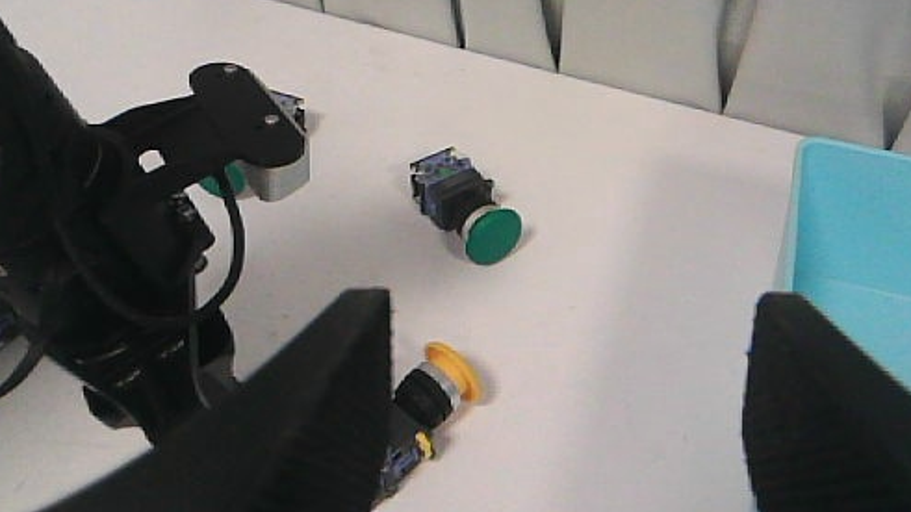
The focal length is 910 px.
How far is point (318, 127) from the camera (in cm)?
62.9
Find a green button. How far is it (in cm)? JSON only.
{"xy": [492, 236], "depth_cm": 53.8}
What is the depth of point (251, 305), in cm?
51.6
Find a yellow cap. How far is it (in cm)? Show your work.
Position in the image: (438, 353)
Endpoints: (433, 344), (480, 396)
Span in the image = sqrt((480 - 433)^2 + (396 - 344)^2) = 70 px
True span: about 3.5 cm
Depth = focal length * true span / span in the image = 910 * 3.5 / 70 = 45.5 cm
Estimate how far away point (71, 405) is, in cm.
46.5
